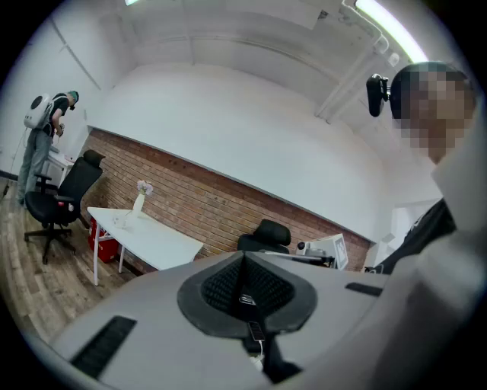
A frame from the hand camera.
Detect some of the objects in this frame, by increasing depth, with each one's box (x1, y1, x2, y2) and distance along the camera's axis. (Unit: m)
- white flower vase: [132, 193, 145, 218]; 0.796 m
- black office chair: [237, 219, 291, 254]; 0.942 m

